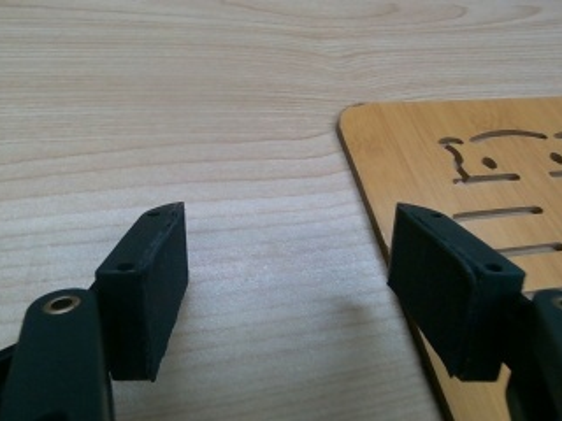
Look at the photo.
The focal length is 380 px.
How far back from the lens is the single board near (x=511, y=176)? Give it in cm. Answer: 15.7
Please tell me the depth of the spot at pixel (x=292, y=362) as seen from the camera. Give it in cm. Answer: 10.4
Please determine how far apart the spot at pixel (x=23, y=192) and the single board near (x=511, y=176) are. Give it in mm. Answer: 180
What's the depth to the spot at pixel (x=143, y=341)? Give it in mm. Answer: 67
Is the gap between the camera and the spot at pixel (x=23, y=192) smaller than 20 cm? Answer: yes
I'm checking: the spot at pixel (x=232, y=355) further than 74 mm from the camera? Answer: yes
